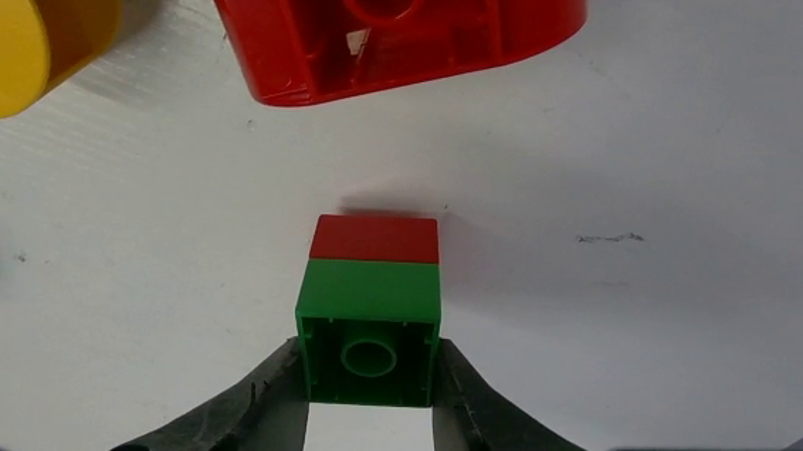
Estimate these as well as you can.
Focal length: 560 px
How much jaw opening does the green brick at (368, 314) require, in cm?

about 3.2cm

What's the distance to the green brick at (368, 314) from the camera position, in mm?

about 125mm

